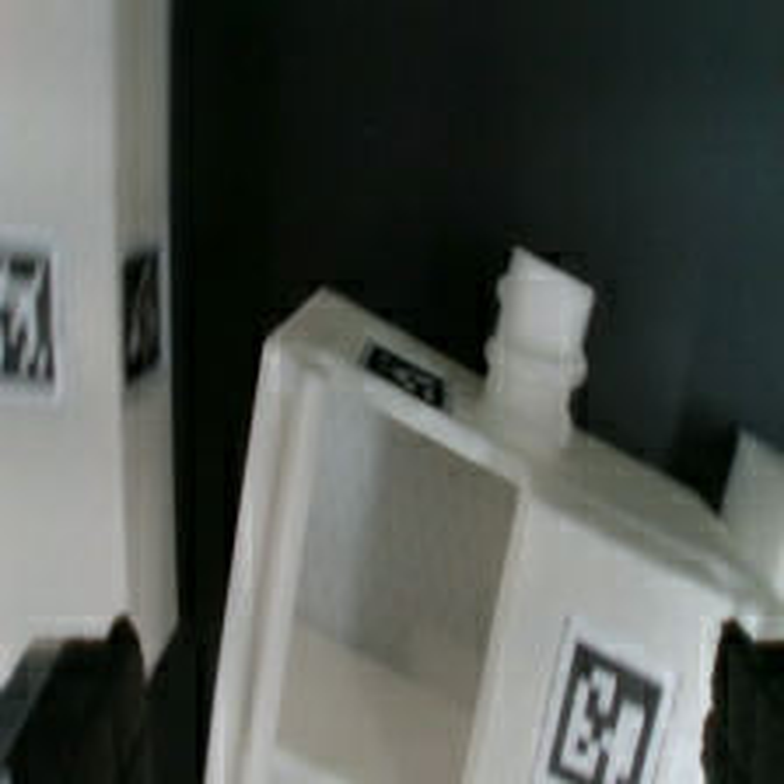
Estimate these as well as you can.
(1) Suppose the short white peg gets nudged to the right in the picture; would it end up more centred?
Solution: No
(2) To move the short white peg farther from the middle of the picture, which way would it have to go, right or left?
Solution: Right
